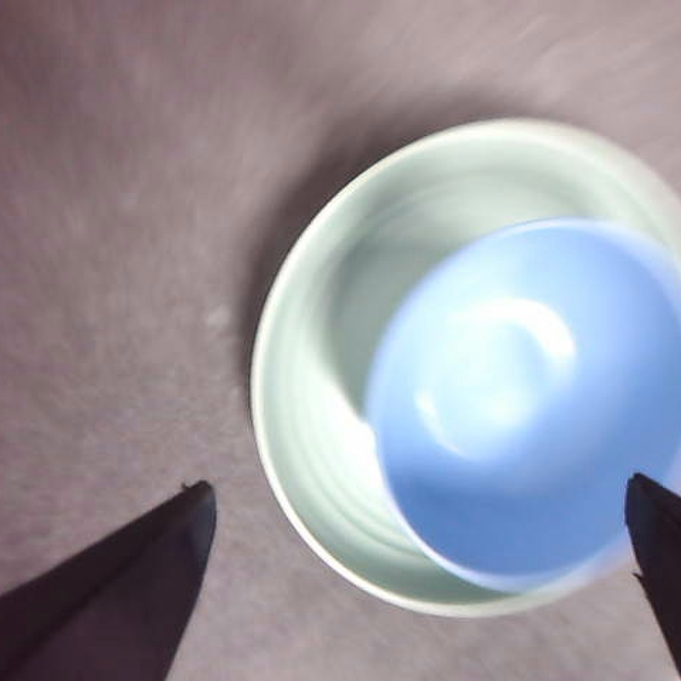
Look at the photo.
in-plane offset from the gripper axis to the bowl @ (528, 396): right by 47 millimetres, down by 55 millimetres
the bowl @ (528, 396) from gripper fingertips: 176 millimetres
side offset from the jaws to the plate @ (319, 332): left by 43 millimetres
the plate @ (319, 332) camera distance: 258 millimetres
